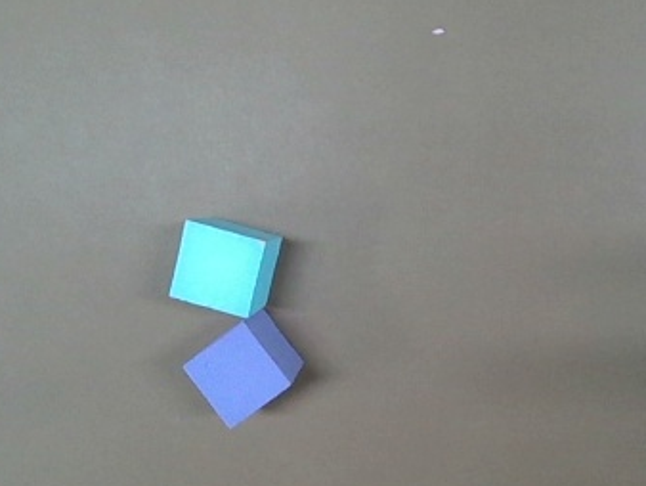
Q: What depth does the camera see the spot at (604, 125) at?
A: approx. 55.9 cm
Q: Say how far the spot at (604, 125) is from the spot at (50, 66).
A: approx. 44.1 cm
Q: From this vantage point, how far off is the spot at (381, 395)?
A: approx. 59.9 cm
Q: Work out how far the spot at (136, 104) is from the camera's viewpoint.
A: approx. 60.9 cm
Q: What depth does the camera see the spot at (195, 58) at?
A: approx. 59.9 cm
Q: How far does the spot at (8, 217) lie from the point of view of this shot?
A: approx. 63.1 cm
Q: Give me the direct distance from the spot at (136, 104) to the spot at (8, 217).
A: approx. 14.4 cm
